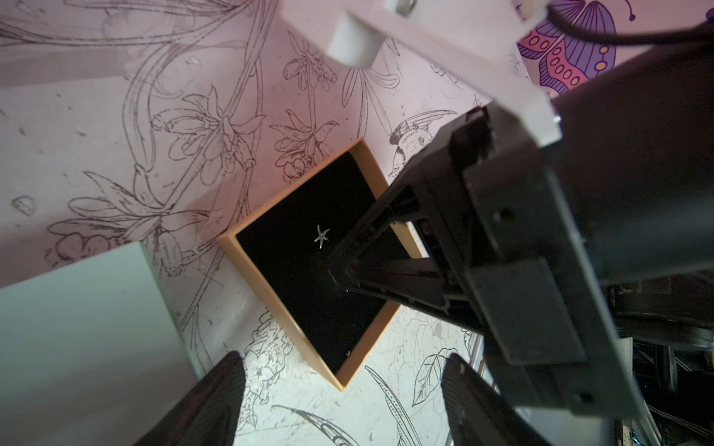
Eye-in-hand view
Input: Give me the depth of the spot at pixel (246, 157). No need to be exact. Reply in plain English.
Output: The spot at pixel (246, 157) is at a depth of 137mm.
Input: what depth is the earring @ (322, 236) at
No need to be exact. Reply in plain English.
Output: The distance between the lens and the earring @ (322, 236) is 149mm.
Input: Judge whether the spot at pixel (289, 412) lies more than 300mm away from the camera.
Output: No.
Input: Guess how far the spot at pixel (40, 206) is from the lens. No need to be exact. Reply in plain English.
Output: The spot at pixel (40, 206) is at a depth of 90mm.
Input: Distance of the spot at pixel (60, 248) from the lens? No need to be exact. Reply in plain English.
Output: The photo places the spot at pixel (60, 248) at a depth of 92mm.
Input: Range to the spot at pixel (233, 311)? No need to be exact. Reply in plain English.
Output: The spot at pixel (233, 311) is at a depth of 127mm.
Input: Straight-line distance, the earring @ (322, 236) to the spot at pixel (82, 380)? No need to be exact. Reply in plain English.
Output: A straight line from the earring @ (322, 236) to the spot at pixel (82, 380) would be 103mm long.
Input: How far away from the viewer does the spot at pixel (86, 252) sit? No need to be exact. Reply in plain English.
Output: The depth of the spot at pixel (86, 252) is 96mm.
